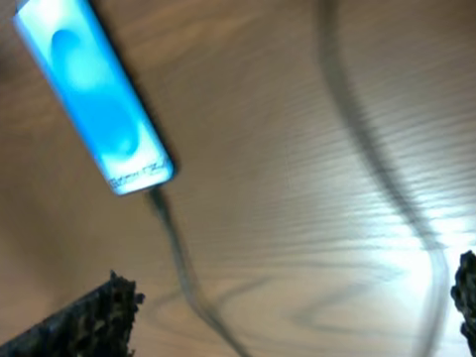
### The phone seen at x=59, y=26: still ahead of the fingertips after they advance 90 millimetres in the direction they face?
yes

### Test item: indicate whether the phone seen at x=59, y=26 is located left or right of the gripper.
Left, I think.

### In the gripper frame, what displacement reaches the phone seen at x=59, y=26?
Move 156 millimetres to the left, 75 millimetres up and 171 millimetres forward.

